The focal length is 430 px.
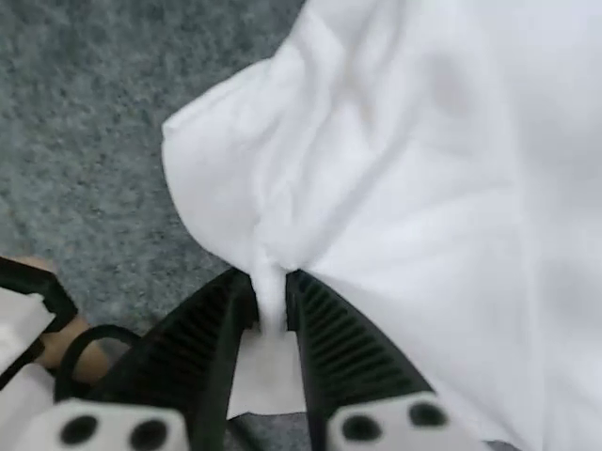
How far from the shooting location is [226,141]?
0.095 m

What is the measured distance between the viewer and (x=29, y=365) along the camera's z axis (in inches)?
5.08

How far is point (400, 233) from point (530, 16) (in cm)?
4.9

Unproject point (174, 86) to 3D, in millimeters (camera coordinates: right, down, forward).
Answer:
(-26, -29, 92)

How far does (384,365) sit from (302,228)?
0.113 feet

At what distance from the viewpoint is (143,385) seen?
8.3cm

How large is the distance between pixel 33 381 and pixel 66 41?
0.319ft

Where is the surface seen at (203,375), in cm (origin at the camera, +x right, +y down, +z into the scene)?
(-1.9, 3.2, 8.8)

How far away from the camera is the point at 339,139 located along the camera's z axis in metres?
0.090

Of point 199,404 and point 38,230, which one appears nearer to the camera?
point 199,404

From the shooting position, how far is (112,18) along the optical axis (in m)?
0.087

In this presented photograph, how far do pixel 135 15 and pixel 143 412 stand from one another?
0.075m

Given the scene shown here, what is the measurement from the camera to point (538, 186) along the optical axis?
3.64 inches

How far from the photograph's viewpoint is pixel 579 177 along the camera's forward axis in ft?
0.293

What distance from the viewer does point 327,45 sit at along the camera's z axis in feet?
0.273

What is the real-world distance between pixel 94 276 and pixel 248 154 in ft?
0.207

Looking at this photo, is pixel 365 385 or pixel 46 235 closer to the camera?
pixel 365 385

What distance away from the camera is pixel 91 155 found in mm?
103

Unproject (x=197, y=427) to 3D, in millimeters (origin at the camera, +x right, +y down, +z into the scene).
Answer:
(-18, 37, 77)

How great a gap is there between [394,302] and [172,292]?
0.204 ft

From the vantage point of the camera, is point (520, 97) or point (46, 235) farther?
point (46, 235)
